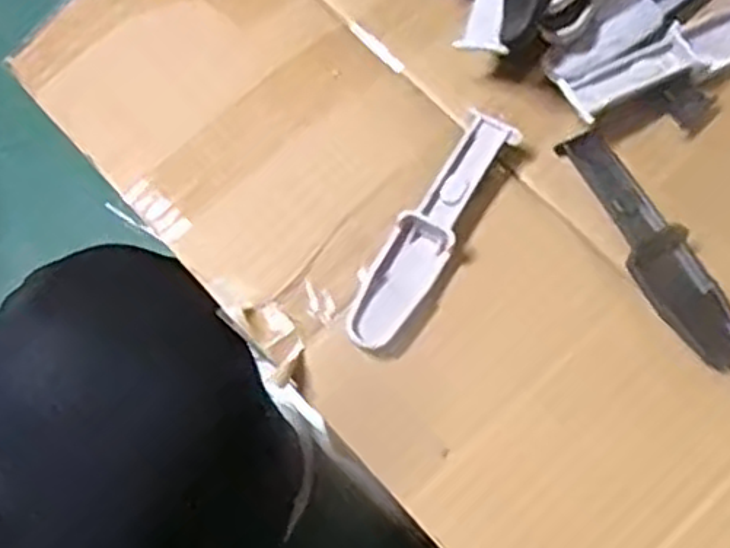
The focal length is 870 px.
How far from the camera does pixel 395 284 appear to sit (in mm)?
326

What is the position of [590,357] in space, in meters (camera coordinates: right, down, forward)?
(0.082, 0.030, 0.319)

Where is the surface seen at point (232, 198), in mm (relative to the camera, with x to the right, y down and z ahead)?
(-53, -30, 347)

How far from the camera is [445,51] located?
373 millimetres

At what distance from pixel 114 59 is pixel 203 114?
5.1 cm

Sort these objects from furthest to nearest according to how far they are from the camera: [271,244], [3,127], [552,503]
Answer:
[3,127], [271,244], [552,503]

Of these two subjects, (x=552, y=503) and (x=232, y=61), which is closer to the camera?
(x=552, y=503)

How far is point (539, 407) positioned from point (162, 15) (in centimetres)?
23.0

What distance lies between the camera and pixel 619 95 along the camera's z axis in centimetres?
34.5

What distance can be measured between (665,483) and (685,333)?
0.055 m

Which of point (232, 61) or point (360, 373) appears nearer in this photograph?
point (360, 373)

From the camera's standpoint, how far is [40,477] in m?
0.324

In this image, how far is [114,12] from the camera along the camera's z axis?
38.5cm

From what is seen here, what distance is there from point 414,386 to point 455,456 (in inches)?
1.14

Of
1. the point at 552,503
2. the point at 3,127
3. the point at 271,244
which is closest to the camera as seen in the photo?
the point at 552,503

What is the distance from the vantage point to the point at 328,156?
1.153 ft

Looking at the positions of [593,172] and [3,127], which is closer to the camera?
[593,172]

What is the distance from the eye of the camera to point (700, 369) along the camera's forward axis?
1.033 ft

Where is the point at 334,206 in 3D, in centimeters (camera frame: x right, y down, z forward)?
(-1.2, -2.6, 34.3)

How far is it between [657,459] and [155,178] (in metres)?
0.218

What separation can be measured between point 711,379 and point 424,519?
0.372 feet

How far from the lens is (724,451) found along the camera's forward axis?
307 mm

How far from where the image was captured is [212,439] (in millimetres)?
332
